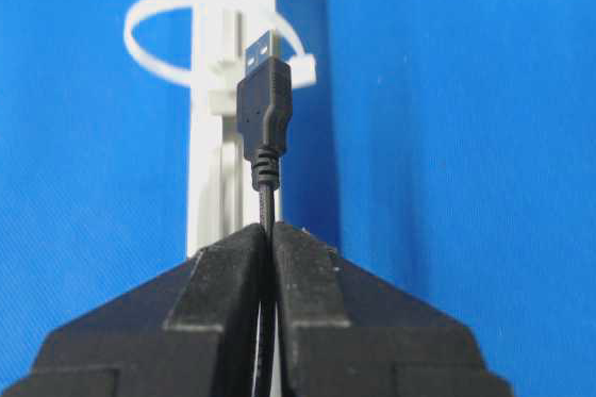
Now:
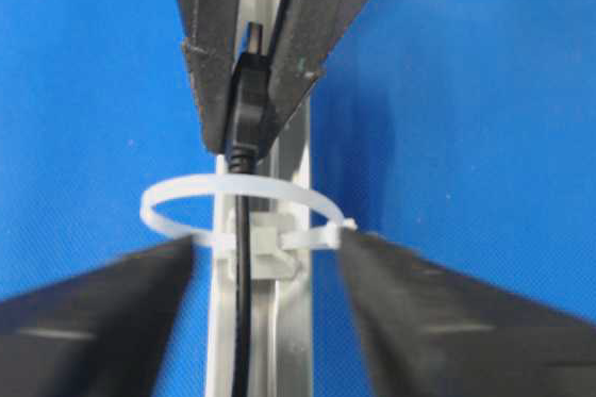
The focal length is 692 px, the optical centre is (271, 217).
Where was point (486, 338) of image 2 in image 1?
on the gripper
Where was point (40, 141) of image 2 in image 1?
[38, 22]
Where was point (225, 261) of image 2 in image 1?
[203, 100]
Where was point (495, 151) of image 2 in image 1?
[447, 23]
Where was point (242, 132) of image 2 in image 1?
moved
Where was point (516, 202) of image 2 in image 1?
[466, 65]
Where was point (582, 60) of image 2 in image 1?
out of view
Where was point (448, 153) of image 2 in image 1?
[405, 25]
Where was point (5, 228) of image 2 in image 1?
[10, 95]
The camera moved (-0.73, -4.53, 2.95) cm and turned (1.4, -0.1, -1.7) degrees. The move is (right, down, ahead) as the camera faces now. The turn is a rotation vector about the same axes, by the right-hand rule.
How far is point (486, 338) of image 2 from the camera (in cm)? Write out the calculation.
Same point in image 1: it moves with the camera, so can't triangulate
Depth ≈ 9.2 cm
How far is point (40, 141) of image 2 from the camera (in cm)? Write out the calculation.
Same point in image 1: (38, 22)
Lens distortion: small
Without the rotation = (38, 22) rotated by (-1.4, 0.1, 1.7) degrees = (46, 33)
Disparity in y = 33 − 141 = -108 px
Pixels from centre = 33 − 217 = -184 px
Depth = (focal length × move down − pixels from centre × move ahead) ÷ disparity = (692 × (-4.53) − (-184) × 2.95) ÷ (-108) = (-3134.76 − (-542.8)) ÷ (-108) = -2591.96 ÷ (-108) = 24.0 cm
